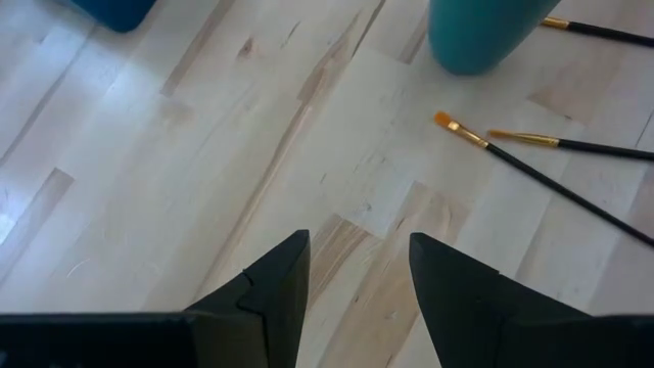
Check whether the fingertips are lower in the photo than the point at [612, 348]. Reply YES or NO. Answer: NO.
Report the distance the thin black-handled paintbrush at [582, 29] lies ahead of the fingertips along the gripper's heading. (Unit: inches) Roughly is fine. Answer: Approximately 7 in.
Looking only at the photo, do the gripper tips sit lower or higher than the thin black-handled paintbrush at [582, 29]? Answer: Lower.
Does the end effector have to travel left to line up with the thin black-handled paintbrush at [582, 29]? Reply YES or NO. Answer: NO.
